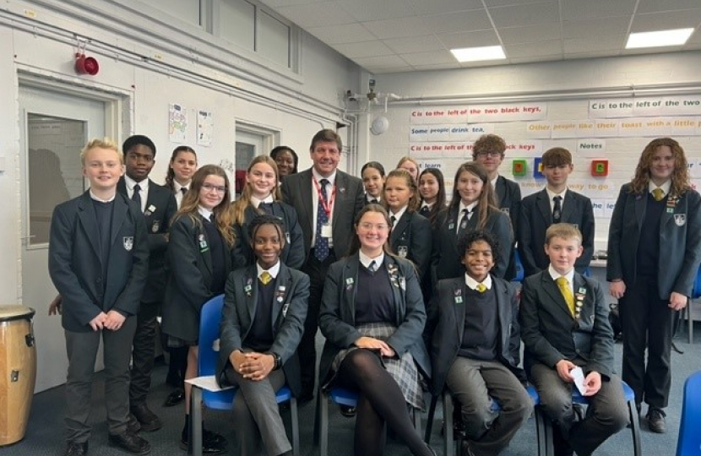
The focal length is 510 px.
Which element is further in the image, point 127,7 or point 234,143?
point 234,143

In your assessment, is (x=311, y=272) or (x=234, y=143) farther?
(x=234, y=143)

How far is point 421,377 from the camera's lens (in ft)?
7.81

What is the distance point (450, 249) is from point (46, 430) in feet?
7.82

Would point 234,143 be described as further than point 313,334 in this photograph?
Yes

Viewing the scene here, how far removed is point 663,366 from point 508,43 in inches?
145

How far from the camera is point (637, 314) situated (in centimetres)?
284

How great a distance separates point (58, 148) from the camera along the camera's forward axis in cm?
332

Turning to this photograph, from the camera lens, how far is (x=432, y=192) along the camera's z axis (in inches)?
137

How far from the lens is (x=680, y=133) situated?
556 cm

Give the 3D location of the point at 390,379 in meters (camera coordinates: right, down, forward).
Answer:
(0.17, 0.65, 2.16)

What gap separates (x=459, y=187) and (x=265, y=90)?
290 centimetres

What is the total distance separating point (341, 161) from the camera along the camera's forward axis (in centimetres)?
675

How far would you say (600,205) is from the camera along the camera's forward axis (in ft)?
19.3

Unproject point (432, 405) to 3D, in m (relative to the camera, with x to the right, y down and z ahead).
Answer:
(0.40, 0.87, 2.47)

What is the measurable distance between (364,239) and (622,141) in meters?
4.57

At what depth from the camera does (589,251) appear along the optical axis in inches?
123

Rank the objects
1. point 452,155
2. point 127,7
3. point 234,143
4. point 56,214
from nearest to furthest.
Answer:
point 56,214, point 127,7, point 234,143, point 452,155

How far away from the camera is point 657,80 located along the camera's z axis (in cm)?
559

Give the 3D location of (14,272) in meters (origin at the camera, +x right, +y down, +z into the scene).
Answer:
(-1.94, 0.26, 2.92)

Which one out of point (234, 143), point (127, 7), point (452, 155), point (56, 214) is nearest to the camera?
point (56, 214)

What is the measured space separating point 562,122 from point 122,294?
5.29 metres

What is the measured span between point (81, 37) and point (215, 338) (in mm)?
2145
